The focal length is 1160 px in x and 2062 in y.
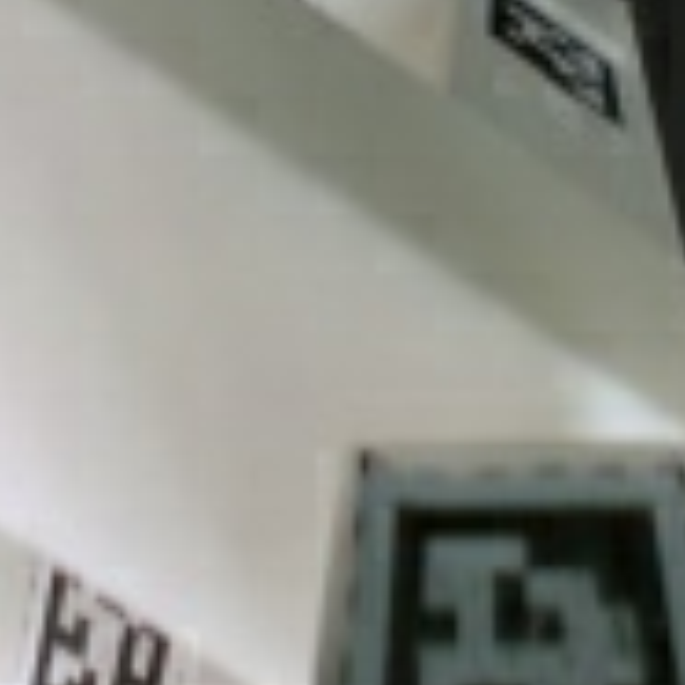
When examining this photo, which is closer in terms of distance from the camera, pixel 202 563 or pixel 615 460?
pixel 615 460

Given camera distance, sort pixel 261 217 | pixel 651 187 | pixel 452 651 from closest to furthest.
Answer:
pixel 452 651
pixel 261 217
pixel 651 187

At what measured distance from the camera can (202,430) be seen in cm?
11.0

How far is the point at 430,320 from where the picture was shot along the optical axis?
10.5 centimetres

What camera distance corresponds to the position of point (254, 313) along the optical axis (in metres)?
0.107

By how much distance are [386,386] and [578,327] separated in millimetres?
19

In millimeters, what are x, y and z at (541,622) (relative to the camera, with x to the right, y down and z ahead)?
(13, 10, 76)

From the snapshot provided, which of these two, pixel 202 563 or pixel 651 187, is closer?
pixel 202 563

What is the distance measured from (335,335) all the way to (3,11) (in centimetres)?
3.3

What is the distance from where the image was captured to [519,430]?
0.351ft

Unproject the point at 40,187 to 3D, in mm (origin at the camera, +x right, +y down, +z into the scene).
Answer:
(-27, -8, 106)

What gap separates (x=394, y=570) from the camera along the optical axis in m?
0.080

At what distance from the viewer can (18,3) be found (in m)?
0.103

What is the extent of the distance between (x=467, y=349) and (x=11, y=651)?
121mm

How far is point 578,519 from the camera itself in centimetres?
8.2

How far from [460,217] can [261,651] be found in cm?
3.0

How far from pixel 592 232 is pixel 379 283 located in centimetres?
3.1

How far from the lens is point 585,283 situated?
116 millimetres

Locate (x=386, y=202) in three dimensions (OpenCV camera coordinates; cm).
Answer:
(0.4, -0.7, 10.7)

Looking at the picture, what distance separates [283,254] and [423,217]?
1.3cm

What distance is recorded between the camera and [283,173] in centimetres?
10.4

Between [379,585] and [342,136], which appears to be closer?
[379,585]

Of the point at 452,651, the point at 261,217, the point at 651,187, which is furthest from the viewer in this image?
the point at 651,187
